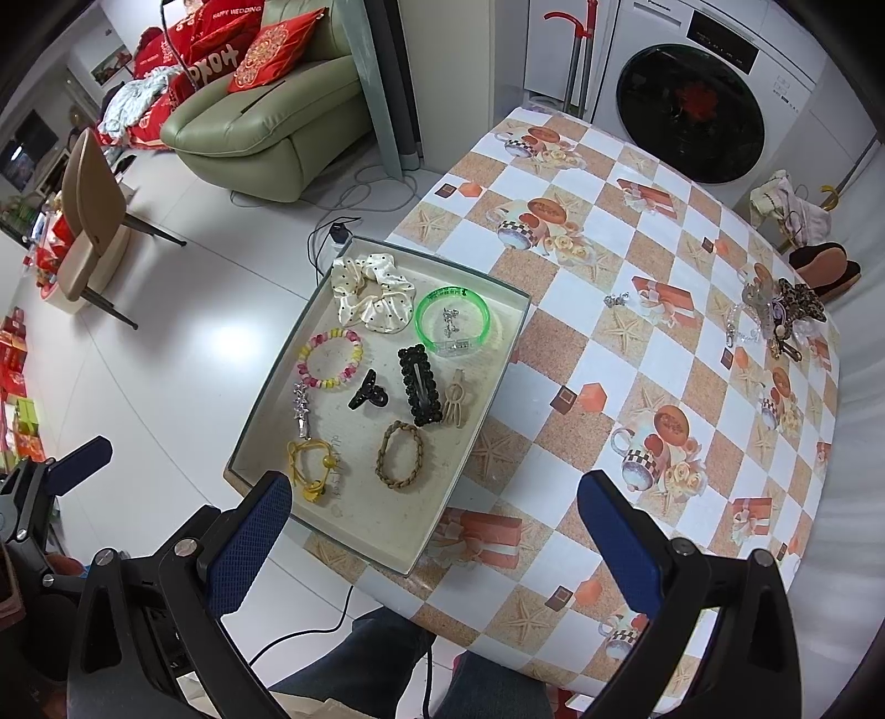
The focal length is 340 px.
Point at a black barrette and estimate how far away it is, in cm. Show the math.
Location: (419, 380)
Edge pixels: (410, 347), (429, 422)
Apparent size = √((429 - 410)² + (422 - 347)²) = 77 px
Real size ≈ 7.9 cm
Distance from the camera = focal length × real size / apparent size = 340 × 7.9 / 77 = 34.9 cm
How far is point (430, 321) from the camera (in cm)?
35.4
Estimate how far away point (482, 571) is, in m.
0.29
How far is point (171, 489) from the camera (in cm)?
90.3
